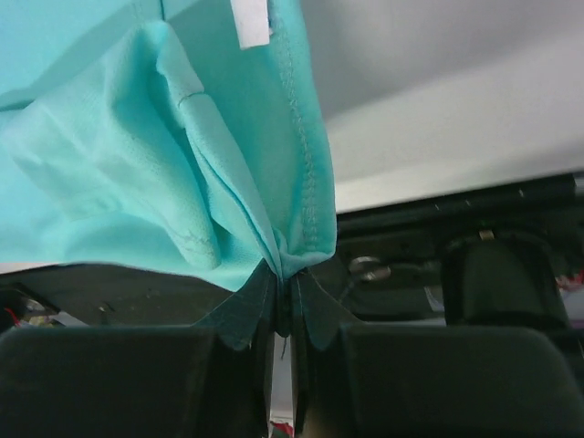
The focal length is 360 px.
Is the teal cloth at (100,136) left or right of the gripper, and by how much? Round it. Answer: 9 centimeters to the left
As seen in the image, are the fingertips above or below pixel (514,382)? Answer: above
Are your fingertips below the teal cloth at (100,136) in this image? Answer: yes
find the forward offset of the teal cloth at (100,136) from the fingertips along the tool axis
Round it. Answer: 6 centimeters
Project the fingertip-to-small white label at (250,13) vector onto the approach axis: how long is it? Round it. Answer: 7 centimeters
